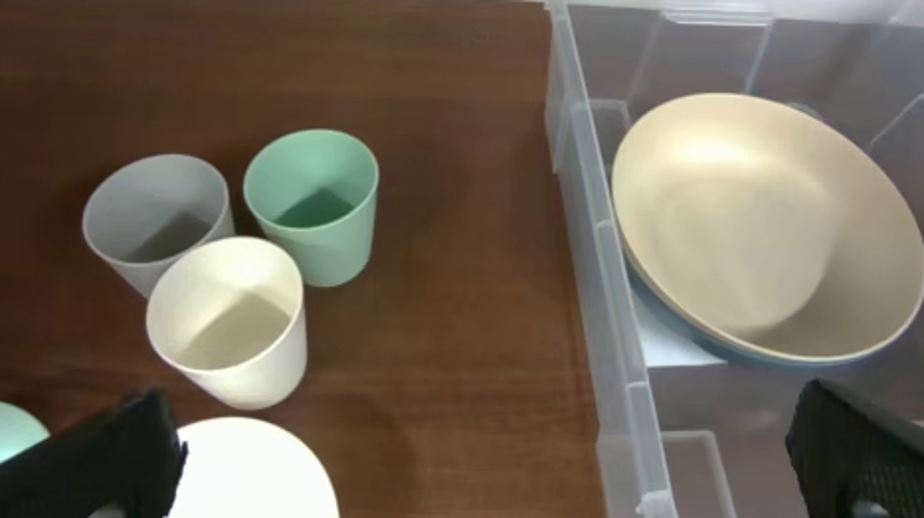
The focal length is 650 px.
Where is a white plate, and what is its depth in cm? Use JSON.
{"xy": [256, 497], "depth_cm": 33.1}
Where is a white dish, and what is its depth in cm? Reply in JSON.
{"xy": [770, 232], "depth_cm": 46.9}
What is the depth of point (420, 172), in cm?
49.2
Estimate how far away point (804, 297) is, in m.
0.441
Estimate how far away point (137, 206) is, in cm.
38.0
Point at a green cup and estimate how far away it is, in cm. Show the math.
Location: (313, 176)
Edge pixels: (246, 199), (374, 214)
Span in pixels = √((374 - 246)² + (214 - 199)²) = 129 px
Real span ≈ 7.5 cm
Distance = focal length · real span / span in pixels = 650 · 7.5 / 129 = 37.8 cm
